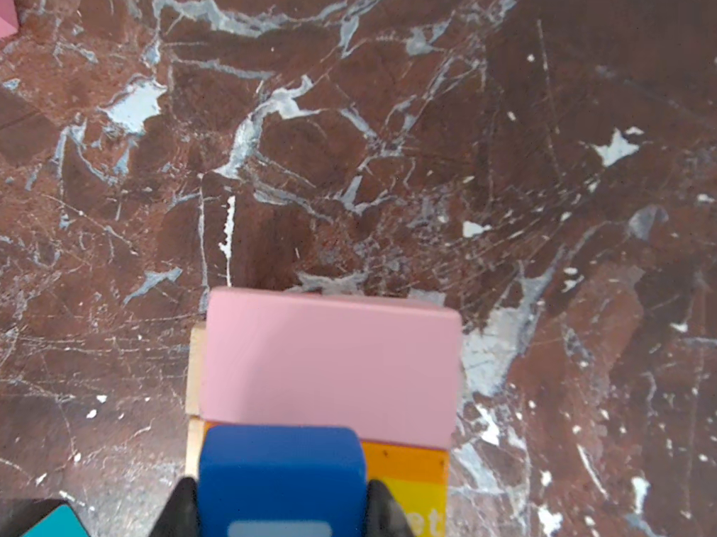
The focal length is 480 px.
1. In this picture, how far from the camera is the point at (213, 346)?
11.3 centimetres.
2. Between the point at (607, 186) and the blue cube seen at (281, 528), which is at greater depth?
The point at (607, 186).
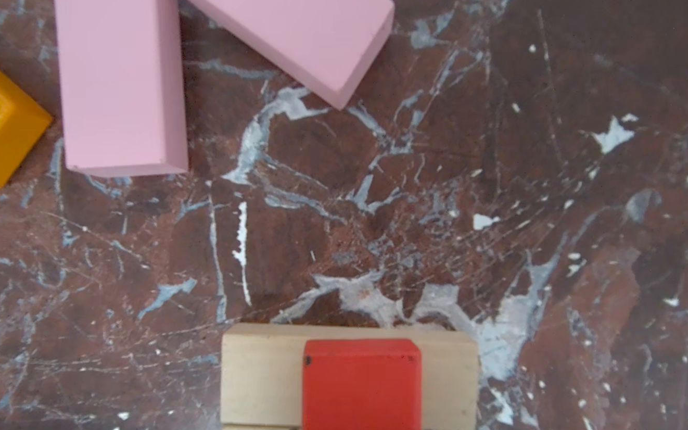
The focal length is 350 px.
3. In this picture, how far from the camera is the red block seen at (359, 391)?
8.3 centimetres.
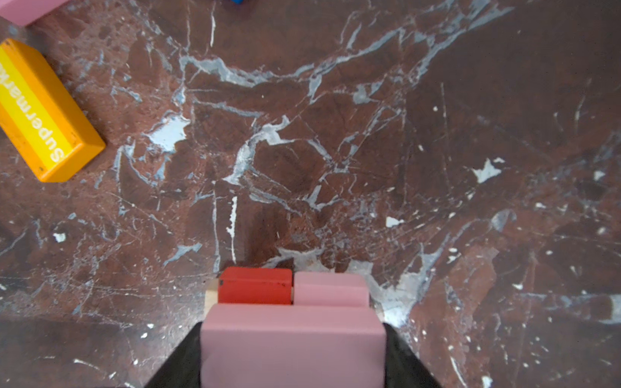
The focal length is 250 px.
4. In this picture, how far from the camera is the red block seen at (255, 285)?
10.0 centimetres.
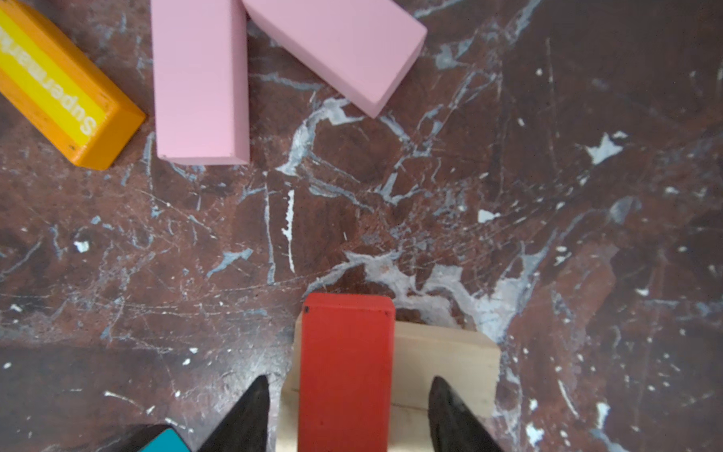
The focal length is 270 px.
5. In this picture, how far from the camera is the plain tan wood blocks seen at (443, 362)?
9.9 centimetres.
